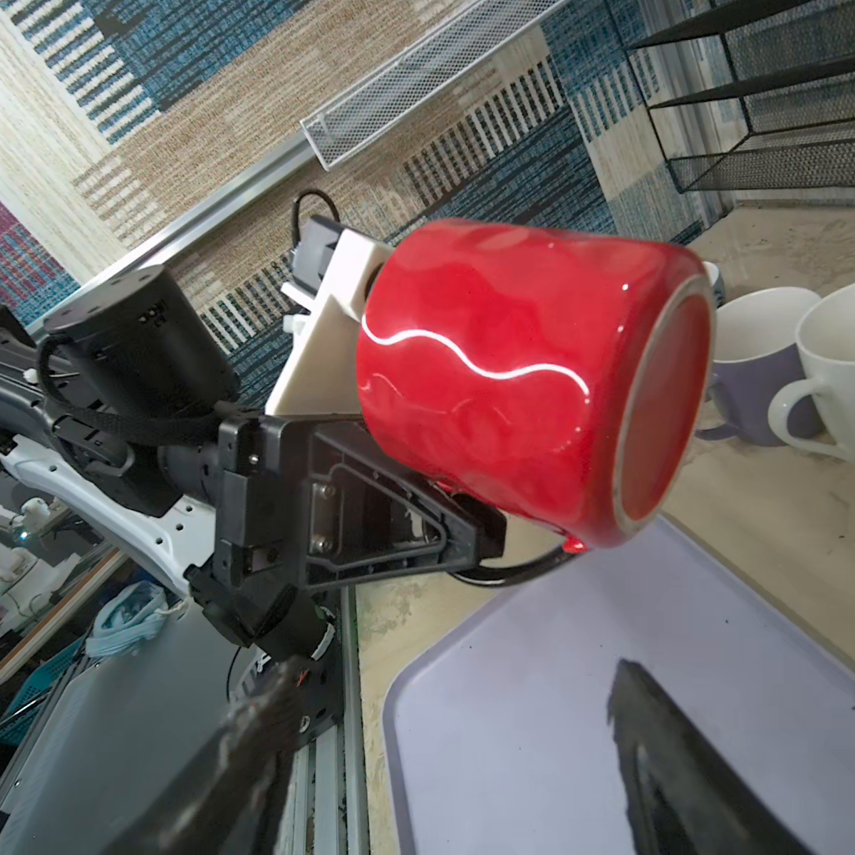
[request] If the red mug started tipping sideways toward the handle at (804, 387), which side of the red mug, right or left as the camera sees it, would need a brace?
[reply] right
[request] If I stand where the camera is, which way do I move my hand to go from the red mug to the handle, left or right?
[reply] right
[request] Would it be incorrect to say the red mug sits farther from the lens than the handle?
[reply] yes
